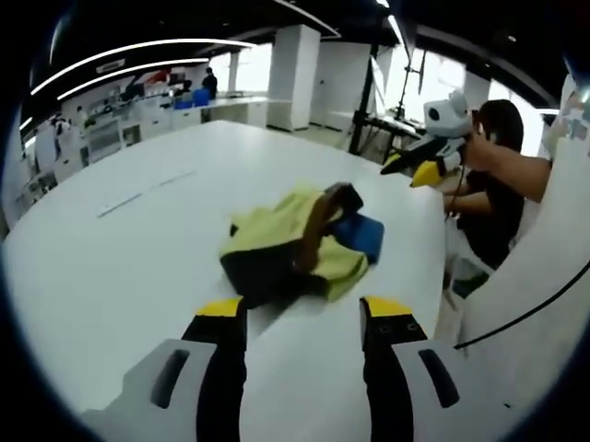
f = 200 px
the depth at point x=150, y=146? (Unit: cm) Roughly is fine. That's 58 cm.
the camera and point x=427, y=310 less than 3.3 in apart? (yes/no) No.
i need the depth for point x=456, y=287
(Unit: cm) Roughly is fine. Approximately 65 cm.
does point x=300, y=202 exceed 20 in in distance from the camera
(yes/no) No.
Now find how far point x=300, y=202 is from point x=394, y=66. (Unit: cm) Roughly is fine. 467 cm
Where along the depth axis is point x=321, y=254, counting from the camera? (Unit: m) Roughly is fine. Depth: 0.22 m.
